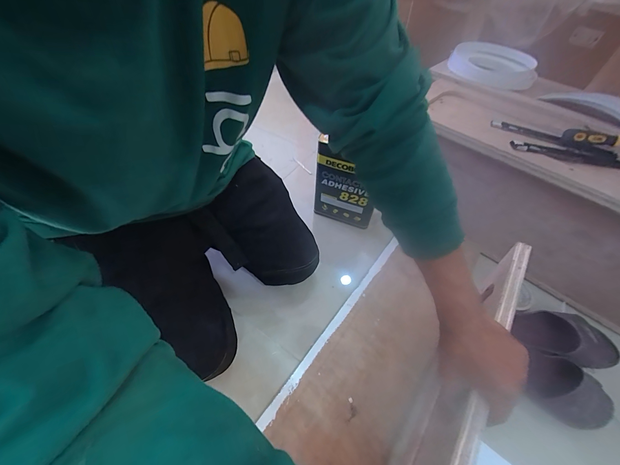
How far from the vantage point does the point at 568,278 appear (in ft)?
1.919

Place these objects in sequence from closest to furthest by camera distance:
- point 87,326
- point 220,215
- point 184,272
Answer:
point 87,326 → point 184,272 → point 220,215

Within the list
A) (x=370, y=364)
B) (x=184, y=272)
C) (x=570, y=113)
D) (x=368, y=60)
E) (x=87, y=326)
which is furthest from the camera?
(x=570, y=113)

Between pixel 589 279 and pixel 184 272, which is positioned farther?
pixel 589 279

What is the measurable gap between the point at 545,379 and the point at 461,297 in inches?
15.51

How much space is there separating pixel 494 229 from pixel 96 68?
2.447 feet

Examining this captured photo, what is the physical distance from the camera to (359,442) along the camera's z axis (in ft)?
1.497

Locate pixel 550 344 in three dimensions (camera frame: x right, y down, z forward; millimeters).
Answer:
(496, 232, 550)

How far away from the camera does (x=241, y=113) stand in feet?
0.899

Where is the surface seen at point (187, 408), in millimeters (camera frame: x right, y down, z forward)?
(-75, 108, 164)

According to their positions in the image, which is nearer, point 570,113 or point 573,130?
point 573,130

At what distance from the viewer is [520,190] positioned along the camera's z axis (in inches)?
21.55

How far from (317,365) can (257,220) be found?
1.020ft

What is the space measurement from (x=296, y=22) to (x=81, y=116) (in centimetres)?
17.1

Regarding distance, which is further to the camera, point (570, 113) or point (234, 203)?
point (570, 113)

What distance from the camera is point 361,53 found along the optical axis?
0.217 metres

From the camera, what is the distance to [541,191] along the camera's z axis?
0.524 meters

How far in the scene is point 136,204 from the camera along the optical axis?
11.11 inches

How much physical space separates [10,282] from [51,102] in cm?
10.4

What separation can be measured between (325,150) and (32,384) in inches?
22.58

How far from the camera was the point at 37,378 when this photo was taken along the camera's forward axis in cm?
11.7

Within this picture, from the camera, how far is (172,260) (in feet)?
1.404

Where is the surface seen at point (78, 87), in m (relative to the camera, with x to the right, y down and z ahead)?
(-0.136, -0.085, 0.156)
